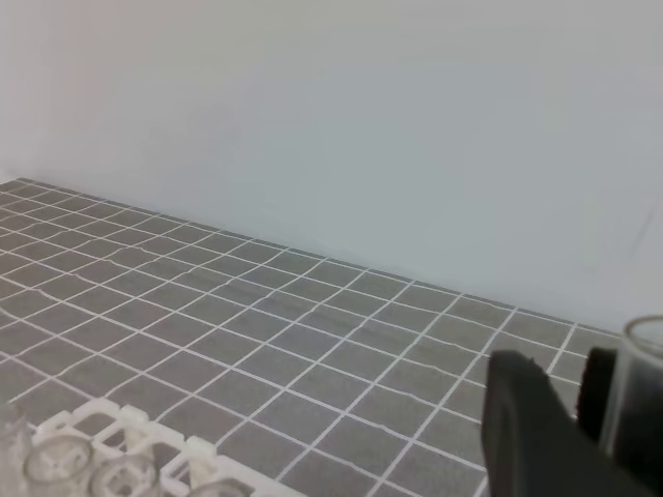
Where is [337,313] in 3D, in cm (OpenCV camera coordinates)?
(1.4, 3.9, 52.2)

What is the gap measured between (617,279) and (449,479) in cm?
24.4

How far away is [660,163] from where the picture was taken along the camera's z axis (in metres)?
0.450

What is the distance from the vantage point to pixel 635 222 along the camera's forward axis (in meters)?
0.474

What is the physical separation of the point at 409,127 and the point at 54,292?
33.9 centimetres

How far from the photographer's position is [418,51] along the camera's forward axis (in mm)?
511

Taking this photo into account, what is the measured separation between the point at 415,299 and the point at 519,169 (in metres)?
0.138

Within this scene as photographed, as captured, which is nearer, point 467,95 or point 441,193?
point 467,95

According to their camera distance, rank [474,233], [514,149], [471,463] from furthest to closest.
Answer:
[474,233]
[514,149]
[471,463]

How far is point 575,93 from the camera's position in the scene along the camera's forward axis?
462 mm

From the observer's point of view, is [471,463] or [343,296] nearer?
[471,463]

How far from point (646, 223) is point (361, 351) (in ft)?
0.759

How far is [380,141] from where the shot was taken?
21.98 inches

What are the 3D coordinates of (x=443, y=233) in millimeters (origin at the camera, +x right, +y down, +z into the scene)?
(110, -29, 559)

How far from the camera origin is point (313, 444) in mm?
372

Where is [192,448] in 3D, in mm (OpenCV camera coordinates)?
(-56, 79, 274)

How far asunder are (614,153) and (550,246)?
0.289 feet

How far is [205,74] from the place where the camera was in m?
0.635

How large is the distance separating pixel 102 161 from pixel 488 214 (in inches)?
18.89

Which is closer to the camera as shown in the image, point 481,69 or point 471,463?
point 471,463

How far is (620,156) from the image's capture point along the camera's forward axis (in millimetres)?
462

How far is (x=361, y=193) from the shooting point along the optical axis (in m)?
0.589

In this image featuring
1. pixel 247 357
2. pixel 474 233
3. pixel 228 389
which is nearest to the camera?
pixel 228 389
